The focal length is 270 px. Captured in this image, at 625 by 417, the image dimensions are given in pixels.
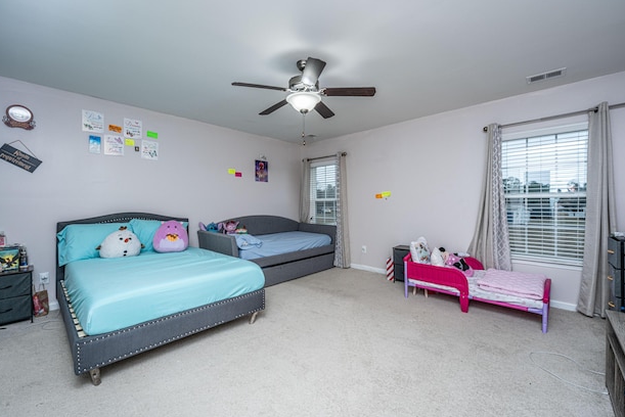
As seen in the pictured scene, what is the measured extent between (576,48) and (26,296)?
551 centimetres

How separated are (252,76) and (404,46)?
4.80 feet

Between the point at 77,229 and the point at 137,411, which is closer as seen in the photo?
the point at 137,411

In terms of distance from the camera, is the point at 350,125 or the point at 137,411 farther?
the point at 350,125

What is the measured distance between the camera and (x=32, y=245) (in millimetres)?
2982

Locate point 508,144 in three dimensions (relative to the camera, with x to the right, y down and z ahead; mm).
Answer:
(2473, -801, 3422)

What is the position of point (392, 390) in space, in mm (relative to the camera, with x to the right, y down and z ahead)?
(509, 1161, 1709)

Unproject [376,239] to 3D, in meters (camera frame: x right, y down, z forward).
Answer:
(1.12, 0.54, 4.70)

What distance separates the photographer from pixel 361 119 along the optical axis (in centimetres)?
413

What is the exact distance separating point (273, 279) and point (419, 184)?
2.63m

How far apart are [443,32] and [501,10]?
37 cm

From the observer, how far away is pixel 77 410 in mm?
1556

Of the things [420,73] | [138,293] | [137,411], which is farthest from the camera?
[420,73]

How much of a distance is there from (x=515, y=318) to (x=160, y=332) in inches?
131

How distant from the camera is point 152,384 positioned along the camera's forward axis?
1782 mm

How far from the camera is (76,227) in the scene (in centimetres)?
305

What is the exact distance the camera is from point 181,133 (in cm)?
413

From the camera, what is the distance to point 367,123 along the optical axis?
4.35m

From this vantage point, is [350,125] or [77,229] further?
[350,125]

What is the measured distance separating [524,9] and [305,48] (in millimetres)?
1560

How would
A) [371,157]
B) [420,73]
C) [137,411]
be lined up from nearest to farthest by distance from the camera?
[137,411], [420,73], [371,157]

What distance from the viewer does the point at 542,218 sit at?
126 inches

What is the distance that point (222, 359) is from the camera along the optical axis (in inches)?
81.7
